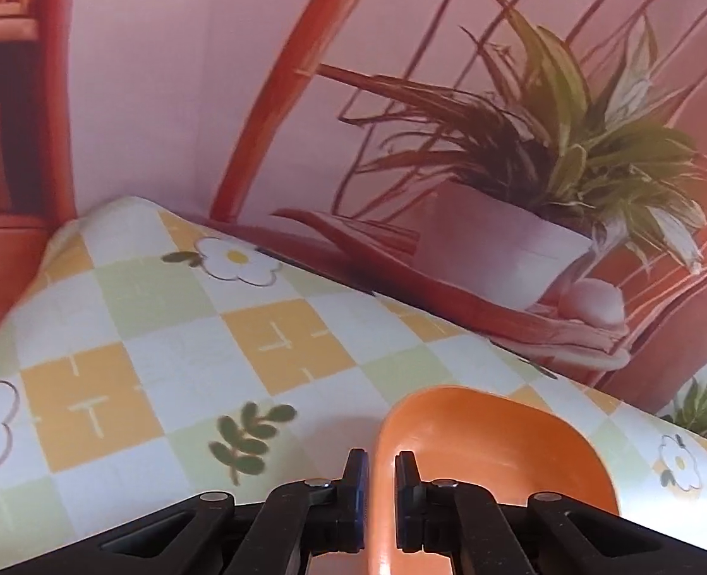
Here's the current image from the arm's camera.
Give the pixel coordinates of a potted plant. (546, 187)
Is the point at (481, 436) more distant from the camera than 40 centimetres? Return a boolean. False
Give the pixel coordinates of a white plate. Not in the image
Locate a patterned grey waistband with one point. Not in the image
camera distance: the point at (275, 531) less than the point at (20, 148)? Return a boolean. True
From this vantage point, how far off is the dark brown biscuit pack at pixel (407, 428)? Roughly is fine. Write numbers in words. Not visible
